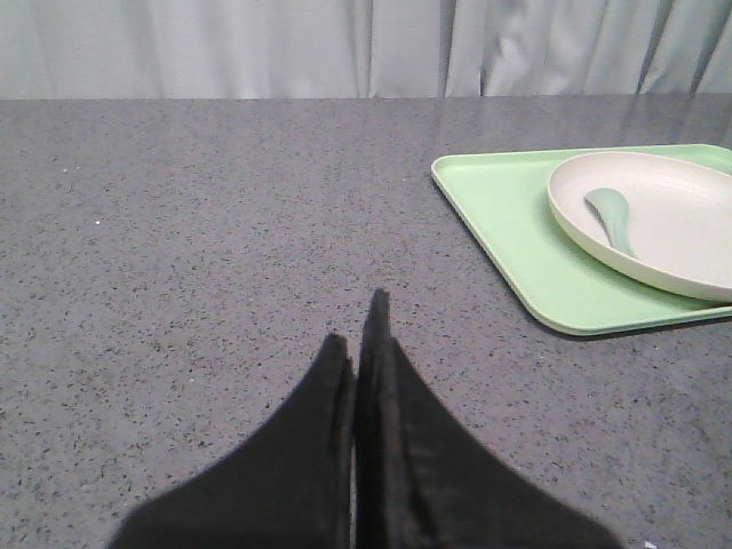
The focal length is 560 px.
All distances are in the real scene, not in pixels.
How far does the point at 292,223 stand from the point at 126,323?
0.164 m

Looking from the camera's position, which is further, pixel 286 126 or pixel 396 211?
pixel 286 126

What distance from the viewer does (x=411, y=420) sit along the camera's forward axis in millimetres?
84

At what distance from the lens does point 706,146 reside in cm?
66.7

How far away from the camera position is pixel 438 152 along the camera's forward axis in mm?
630

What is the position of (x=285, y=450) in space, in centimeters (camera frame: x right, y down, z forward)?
(-1.1, 2.7, 7.5)

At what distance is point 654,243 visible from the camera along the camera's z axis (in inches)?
19.58

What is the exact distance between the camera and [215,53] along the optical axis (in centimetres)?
68.5

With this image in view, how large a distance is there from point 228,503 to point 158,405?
0.940ft

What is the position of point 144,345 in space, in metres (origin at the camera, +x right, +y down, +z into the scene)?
(-0.141, 0.061, 0.357)

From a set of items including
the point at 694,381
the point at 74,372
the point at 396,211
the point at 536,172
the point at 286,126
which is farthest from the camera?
the point at 286,126

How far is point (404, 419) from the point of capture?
0.277 ft

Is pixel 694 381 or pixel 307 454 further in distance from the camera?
pixel 694 381

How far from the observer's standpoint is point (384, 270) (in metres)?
0.440

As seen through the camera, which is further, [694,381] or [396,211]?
[396,211]

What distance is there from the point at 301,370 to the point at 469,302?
0.138m

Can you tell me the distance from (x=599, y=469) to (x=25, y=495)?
29.3cm

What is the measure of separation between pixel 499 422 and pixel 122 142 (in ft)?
1.558

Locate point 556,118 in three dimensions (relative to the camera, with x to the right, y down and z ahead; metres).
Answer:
(0.251, -0.173, 0.746)

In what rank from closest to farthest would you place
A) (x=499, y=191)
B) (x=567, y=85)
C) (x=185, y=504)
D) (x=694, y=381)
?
1. (x=185, y=504)
2. (x=694, y=381)
3. (x=499, y=191)
4. (x=567, y=85)

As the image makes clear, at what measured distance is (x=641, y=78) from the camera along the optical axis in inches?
33.65

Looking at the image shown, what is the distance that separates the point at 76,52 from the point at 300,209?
35.7 cm

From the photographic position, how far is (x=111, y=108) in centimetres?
66.2
